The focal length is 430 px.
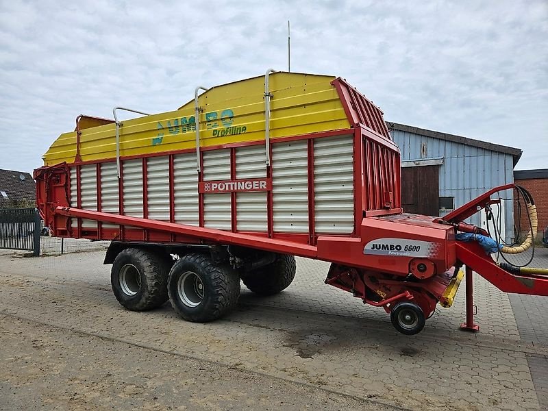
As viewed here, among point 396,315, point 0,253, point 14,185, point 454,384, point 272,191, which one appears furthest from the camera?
point 14,185

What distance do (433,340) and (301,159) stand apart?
274 centimetres

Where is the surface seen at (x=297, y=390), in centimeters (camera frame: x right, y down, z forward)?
(21, 167, 391)

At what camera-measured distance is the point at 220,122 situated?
19.8 ft

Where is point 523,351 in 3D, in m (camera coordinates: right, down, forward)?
(2.82, 1.64, 4.88)

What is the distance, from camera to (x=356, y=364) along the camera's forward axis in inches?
178

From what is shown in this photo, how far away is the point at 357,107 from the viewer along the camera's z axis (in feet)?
17.2

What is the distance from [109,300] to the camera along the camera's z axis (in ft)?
25.3

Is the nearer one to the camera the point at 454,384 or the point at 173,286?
the point at 454,384

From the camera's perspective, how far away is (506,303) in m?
7.21

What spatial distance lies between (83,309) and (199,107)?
12.5ft

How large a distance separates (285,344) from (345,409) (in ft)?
5.63

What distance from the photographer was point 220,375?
4.27 m

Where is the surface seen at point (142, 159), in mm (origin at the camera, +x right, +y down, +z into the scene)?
(-2064, -717, 6801)

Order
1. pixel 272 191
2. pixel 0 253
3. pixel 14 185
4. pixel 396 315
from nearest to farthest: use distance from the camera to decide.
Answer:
pixel 396 315, pixel 272 191, pixel 0 253, pixel 14 185

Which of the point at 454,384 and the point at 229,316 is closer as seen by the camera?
the point at 454,384

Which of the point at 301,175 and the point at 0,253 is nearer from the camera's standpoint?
the point at 301,175

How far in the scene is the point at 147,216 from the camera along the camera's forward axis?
677 cm

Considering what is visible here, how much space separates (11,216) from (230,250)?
13.1 m

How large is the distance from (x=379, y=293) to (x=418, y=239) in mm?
835

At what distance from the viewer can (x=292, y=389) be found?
12.9 ft

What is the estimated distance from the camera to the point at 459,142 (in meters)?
15.0

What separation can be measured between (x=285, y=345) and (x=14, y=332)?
365 cm
